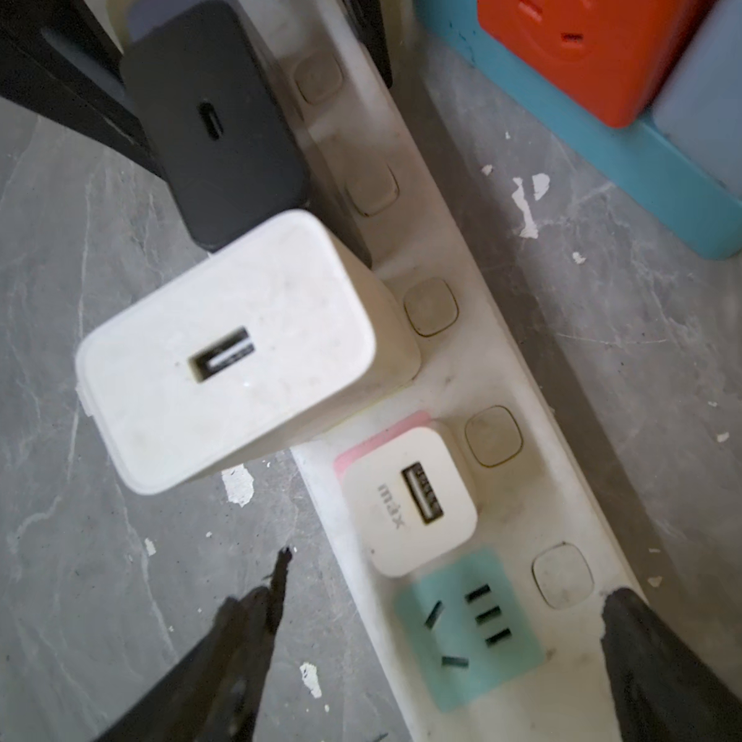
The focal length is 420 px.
how much to move the arm left or right and up or down so it lines up with the plug @ 406,485
Answer in a sentence.
Answer: Lining the jaws up with the plug @ 406,485 requires a translation of 0.6 centimetres to the left and 2.5 centimetres up.
What is the remaining forward travel for the fingers to reach the plug @ 406,485? Answer in a sentence.
Answer: To be level with the plug @ 406,485, the gripper must still advance 1.0 centimetres.
